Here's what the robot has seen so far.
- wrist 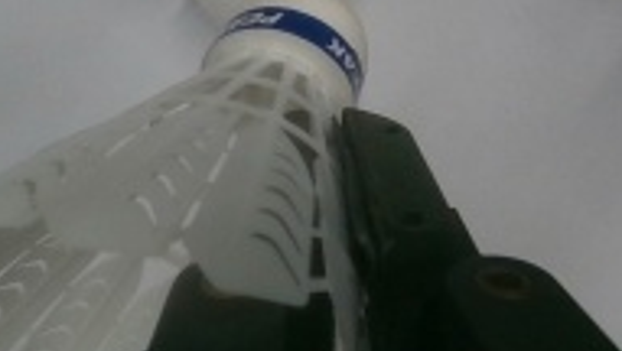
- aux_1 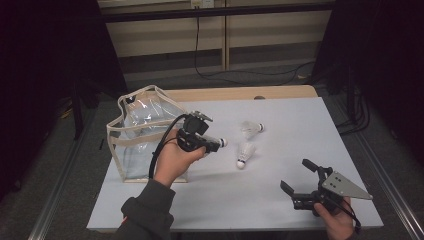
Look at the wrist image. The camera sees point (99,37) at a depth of 25.6 centimetres.
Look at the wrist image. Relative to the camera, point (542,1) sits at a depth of 31.1 centimetres.
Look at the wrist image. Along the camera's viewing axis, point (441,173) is 27.5 centimetres out.
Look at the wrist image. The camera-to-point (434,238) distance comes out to 7.9 centimetres.
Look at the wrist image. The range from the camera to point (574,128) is 29.6 centimetres.
